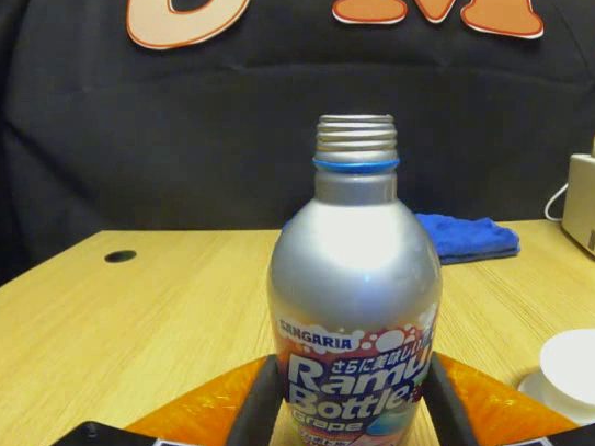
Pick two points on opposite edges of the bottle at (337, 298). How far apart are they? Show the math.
Physical span ≈ 5.2 cm
Edges: (270, 298), (439, 298)
Span in the image = 439 − 270 = 169 px
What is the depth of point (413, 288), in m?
0.097
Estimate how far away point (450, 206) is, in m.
0.588
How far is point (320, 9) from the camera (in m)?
0.462
